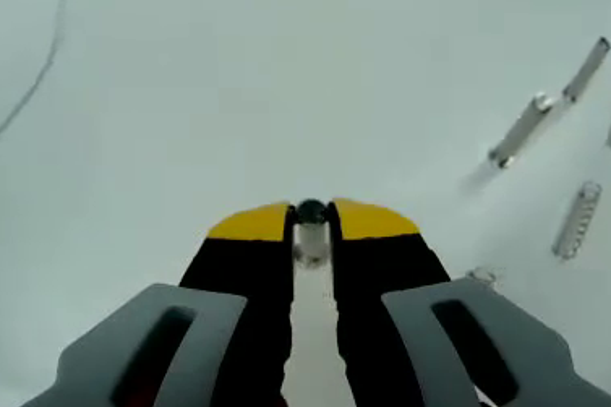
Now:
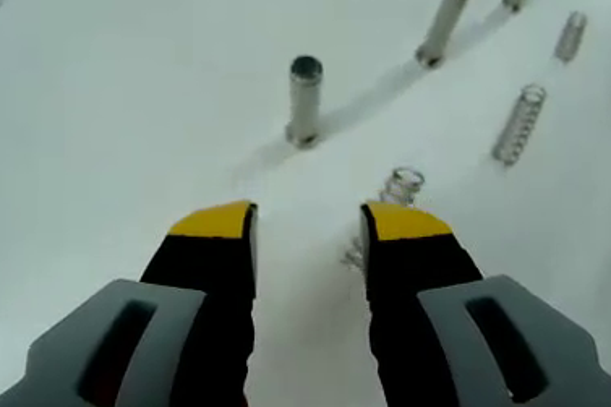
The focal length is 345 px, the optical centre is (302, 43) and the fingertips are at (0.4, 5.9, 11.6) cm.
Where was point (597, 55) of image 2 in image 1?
out of view
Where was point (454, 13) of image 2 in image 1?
[532, 124]
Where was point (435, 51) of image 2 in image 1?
[507, 153]
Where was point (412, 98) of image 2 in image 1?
[485, 197]
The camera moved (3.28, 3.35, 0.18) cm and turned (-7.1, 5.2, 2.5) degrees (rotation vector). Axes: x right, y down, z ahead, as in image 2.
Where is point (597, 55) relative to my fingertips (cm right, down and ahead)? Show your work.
In image 1: out of view, so can't triangulate
Estimated depth ~ 19.7 cm
Right of the camera ~ 23.1 cm
Down from the camera ~ 1.0 cm
From the fingertips = (right, down, depth) - fingertips = (23.1, 1.0, 19.7) - (0.4, 5.9, 11.6) = (22.7, -4.9, 8.1) cm
Between the fingers? no
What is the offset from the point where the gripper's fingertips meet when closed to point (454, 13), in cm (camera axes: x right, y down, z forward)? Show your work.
In image 1: (532, 124)
Lens distortion: too large to triangulate
Estimated depth ~ 15.9 cm
Right of the camera ~ 7.5 cm
Down from the camera ~ -1.5 cm
From the fingertips = (right, down, depth) - fingertips = (7.5, -1.5, 15.9) - (0.4, 5.9, 11.6) = (7.1, -7.4, 4.3) cm
Between the fingers? no
